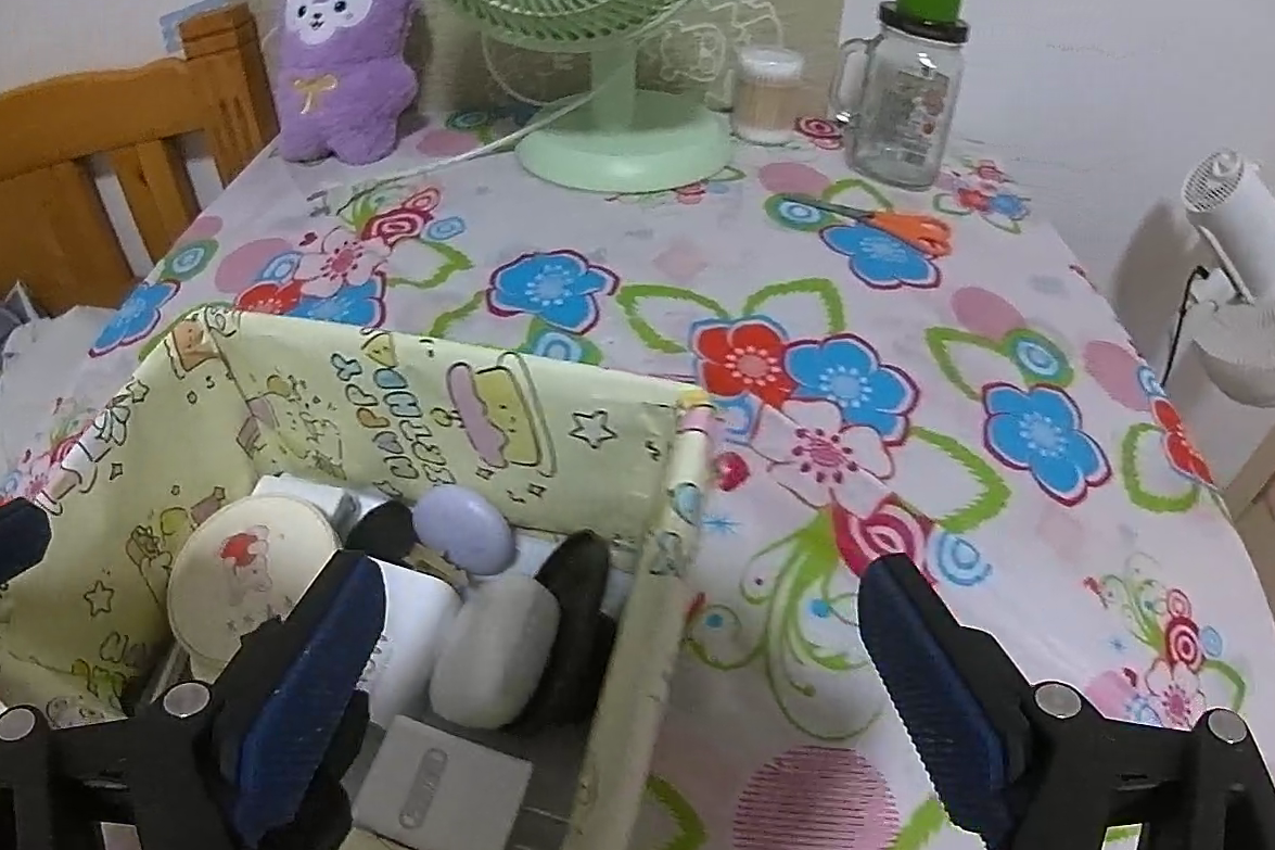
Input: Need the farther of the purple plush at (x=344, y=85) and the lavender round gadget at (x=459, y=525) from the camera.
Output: the purple plush
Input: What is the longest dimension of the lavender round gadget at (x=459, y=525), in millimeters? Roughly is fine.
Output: 40 mm
